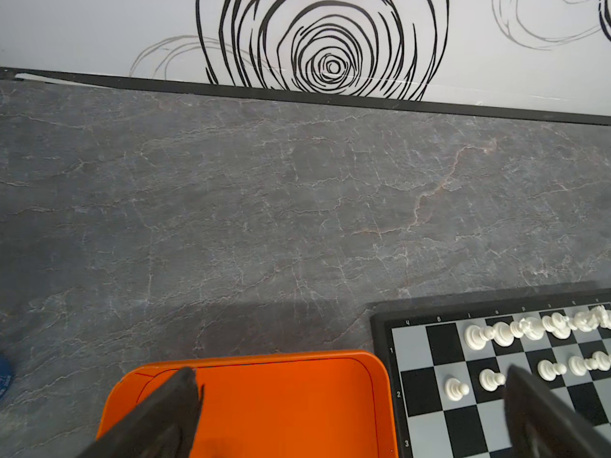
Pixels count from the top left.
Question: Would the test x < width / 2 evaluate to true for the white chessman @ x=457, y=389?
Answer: No.

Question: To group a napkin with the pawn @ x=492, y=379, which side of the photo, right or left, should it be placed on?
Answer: Right.

